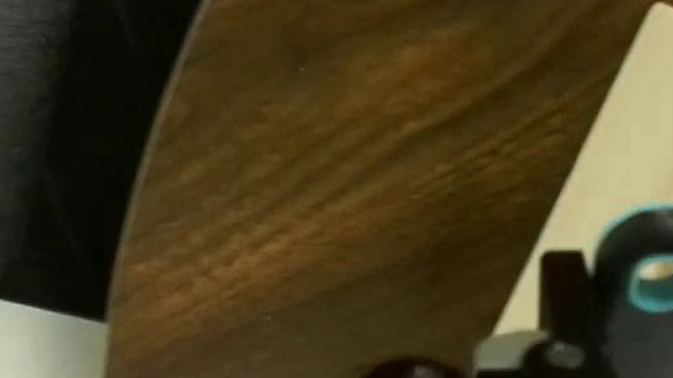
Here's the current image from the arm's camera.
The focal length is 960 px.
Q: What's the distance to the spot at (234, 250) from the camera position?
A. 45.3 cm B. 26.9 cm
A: B
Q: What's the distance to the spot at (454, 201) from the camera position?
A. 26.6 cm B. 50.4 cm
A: A
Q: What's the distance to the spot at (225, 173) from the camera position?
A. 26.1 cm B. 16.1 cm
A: A
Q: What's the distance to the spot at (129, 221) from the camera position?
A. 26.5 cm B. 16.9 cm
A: A
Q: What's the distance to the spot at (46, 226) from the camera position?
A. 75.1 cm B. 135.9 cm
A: B
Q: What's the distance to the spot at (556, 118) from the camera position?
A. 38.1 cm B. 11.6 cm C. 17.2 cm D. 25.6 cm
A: D
